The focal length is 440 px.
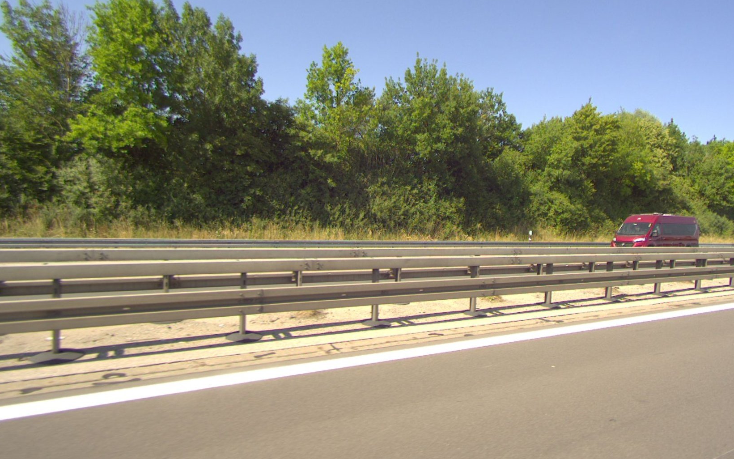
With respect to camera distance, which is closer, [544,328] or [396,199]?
[544,328]

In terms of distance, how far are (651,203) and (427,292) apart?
156ft

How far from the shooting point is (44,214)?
1955 centimetres

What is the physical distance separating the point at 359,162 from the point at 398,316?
24.1 m

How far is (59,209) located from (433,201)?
67.9 ft

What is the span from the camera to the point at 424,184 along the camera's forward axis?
97.3 feet

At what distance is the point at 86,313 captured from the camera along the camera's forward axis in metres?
4.83

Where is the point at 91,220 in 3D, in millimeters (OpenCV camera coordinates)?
(-12274, -368, 20286)

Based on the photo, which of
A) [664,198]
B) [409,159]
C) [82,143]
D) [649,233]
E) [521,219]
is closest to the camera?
[82,143]

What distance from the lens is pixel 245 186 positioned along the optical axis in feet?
78.3

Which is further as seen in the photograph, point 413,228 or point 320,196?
point 413,228

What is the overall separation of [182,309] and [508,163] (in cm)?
3166

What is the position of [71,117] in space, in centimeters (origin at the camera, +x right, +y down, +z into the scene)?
(-1415, -517, 2180)

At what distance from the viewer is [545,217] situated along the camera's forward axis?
115ft

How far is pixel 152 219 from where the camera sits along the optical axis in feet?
69.8

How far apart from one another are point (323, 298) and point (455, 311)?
260 cm

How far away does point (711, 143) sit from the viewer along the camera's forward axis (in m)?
53.9

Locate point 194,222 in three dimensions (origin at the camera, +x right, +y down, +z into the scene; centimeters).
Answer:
(-851, -33, 2226)

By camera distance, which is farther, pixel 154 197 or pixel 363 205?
pixel 363 205

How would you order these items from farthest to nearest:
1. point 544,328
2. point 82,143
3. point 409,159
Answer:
point 409,159, point 82,143, point 544,328

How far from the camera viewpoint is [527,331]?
21.1 ft

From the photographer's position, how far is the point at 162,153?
25.1 m

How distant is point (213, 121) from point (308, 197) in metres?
6.35
